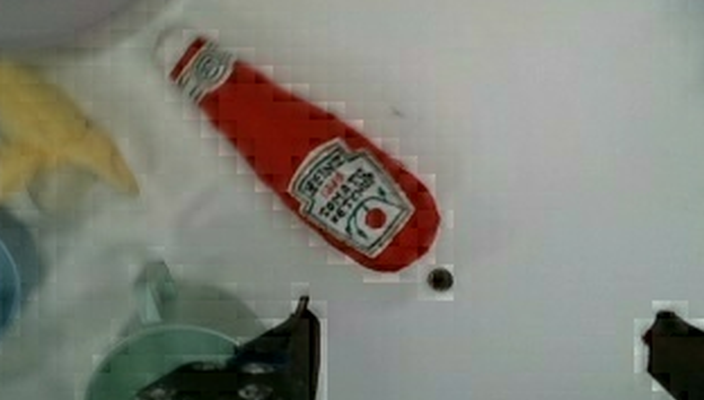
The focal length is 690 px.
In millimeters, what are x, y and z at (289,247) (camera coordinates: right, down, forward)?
(-45, 34, 499)

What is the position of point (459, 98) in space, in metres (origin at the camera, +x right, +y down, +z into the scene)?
(0.078, -0.074, 0.509)

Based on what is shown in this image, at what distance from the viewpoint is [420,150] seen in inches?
19.65

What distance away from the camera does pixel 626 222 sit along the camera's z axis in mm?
482

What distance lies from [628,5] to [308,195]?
0.28 meters

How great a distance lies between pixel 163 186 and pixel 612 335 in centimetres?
33.1

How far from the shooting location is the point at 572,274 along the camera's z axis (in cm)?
47.5

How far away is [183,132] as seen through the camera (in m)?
0.51

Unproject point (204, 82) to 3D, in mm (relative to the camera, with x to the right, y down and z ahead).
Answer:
(-103, -82, 484)

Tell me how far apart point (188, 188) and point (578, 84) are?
0.29 meters

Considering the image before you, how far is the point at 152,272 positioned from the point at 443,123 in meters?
0.24

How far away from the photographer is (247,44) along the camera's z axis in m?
0.52

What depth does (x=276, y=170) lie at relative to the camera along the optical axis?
0.47 meters

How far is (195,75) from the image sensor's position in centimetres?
48.5

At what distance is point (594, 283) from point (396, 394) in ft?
0.51

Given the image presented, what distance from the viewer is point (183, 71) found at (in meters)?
0.49

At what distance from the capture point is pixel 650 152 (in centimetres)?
49.3

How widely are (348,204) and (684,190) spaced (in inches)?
9.21
